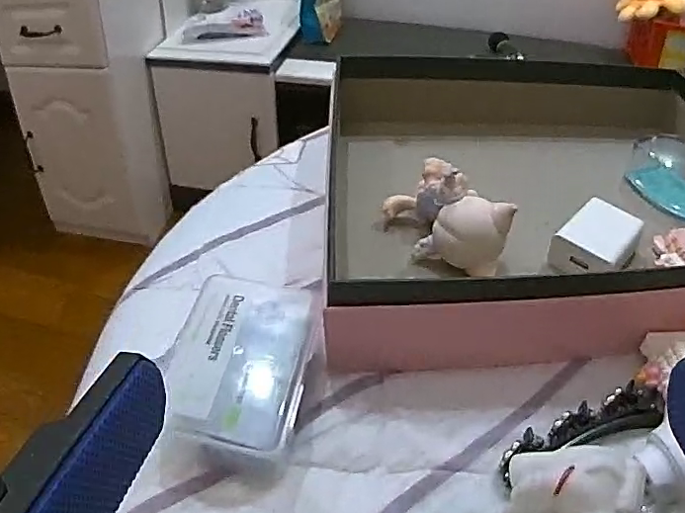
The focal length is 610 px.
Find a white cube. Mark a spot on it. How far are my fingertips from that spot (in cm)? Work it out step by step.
Where the fingertips would meet: pixel (408, 340), depth ~ 13.1 cm
White cube: pixel (598, 238), depth ~ 33.3 cm
Ahead = object depth - fingertip depth = 33.3 - 13.1 = 20.2 cm
Right of the fingertips ~ 10.7 cm
Down from the fingertips ~ -0.3 cm
Total distance = sqrt(ahead**2 + right**2 + down**2) = sqrt(20.2**2 + 10.7**2 + (-0.3)**2) = 22.9 cm
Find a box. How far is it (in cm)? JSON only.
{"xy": [543, 135], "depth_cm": 46.4}
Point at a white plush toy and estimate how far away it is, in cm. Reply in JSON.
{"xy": [575, 497], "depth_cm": 18.6}
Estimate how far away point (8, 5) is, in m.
1.01
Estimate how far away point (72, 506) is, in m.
0.07
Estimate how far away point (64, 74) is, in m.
1.09
